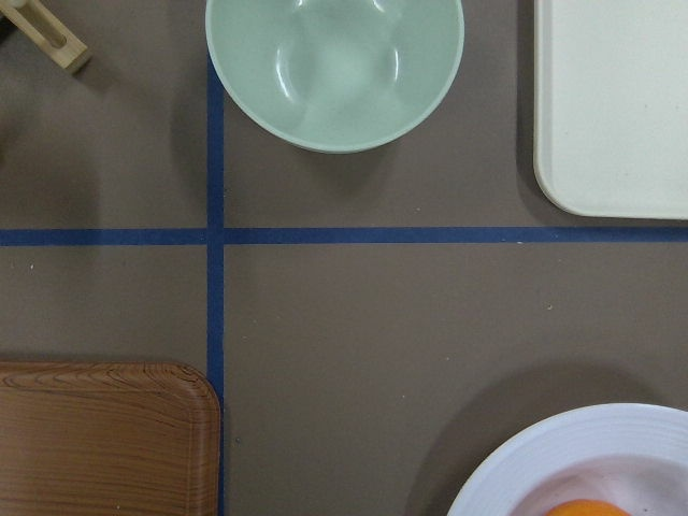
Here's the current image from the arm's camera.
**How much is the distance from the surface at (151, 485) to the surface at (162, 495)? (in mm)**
9 mm

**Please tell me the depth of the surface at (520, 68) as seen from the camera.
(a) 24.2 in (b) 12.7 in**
b

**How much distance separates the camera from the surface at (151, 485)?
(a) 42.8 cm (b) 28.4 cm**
b

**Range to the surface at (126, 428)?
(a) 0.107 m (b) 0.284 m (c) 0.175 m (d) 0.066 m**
b

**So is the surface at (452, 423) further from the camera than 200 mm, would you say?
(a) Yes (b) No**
a

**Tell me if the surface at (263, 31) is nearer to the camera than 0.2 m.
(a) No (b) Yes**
a

